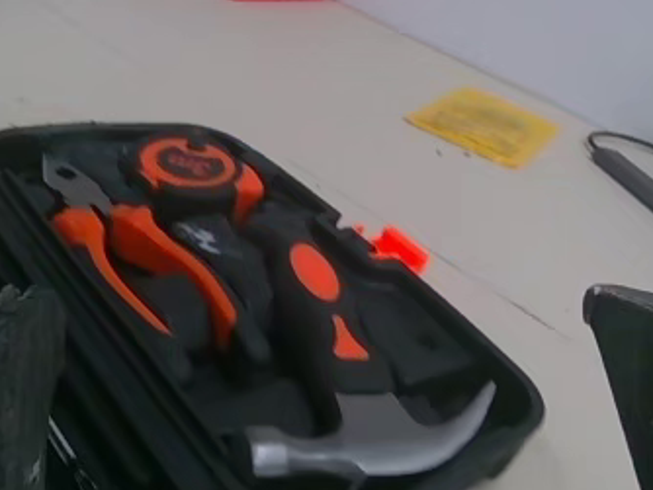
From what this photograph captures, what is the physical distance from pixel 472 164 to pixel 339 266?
25.4cm

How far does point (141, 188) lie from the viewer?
1.119ft

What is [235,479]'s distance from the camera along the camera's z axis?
0.684ft

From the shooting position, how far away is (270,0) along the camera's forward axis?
81.6 cm

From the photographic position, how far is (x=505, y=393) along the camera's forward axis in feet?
0.940

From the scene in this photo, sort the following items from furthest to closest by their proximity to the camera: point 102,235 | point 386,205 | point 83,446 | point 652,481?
1. point 386,205
2. point 102,235
3. point 83,446
4. point 652,481

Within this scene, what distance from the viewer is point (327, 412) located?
252 millimetres

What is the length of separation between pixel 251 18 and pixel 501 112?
0.833 ft

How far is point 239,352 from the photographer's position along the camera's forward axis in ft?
0.878

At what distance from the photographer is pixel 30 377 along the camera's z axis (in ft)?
0.280

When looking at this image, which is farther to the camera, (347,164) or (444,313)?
(347,164)

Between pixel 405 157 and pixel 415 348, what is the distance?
258 mm

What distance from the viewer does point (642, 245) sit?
518 millimetres

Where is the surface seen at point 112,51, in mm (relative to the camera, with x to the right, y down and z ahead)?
(-157, -142, 548)

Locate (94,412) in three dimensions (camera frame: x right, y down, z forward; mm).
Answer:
(-68, 50, 220)

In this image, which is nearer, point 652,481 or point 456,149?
point 652,481

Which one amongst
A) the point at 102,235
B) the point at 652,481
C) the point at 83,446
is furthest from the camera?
the point at 102,235

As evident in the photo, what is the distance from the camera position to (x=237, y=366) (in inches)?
10.52

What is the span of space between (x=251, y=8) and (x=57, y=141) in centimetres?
45.9

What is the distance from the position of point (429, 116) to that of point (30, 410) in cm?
56.8

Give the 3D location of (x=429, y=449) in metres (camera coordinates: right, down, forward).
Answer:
(0.032, 0.065, 0.242)

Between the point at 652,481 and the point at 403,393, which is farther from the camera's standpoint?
the point at 403,393

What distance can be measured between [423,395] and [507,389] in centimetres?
3.3
